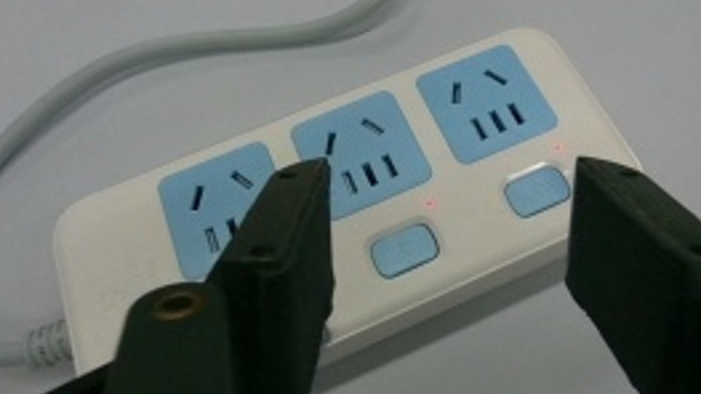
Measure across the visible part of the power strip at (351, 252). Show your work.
True size ≈ 7.2 cm
Edge pixels: (296, 113), (385, 335)
Size in pixels = √((385 − 296)² + (335 − 113)²) = 239 px
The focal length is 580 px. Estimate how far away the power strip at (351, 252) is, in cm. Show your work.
Depth = focal length × true size ÷ size in pixels = 580 × 7.2 ÷ 239 = 17.5 cm
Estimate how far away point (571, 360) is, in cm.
17.4
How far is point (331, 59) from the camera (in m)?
0.224
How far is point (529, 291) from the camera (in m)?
0.183
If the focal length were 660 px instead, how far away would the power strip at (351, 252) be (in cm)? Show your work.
Depth = focal length × true size ÷ size in pixels = 660 × 7.2 ÷ 239 = 19.9 cm
